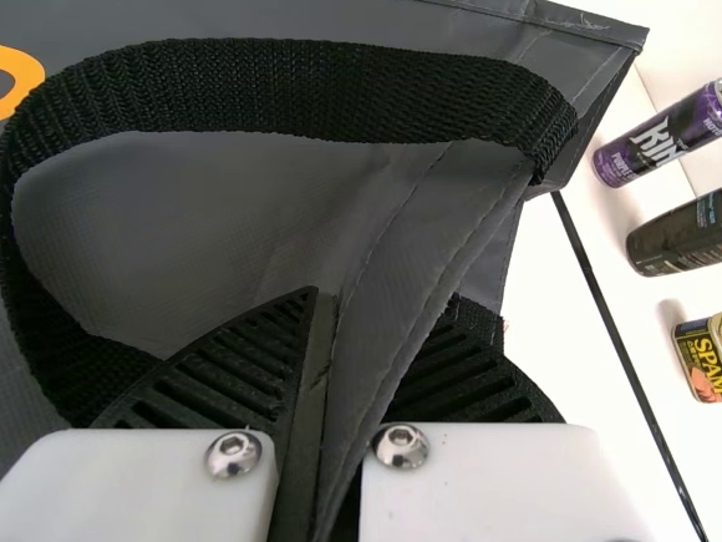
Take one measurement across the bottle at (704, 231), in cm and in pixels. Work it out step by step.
True span: about 7.2 cm
Endpoints: (696, 199), (712, 263)
Span in pixels = sqrt((712 - 696)^2 + (263 - 199)^2) = 66 px
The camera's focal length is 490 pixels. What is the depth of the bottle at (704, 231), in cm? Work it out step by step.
Distance = focal length * true span / span in pixels = 490 * 7.2 / 66 = 53.5 cm
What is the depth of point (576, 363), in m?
0.492
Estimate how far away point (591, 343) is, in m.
0.513
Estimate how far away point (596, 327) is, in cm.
52.4
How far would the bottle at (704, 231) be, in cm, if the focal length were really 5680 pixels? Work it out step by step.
Distance = focal length * true span / span in pixels = 5680 * 7.2 / 66 = 619.6 cm
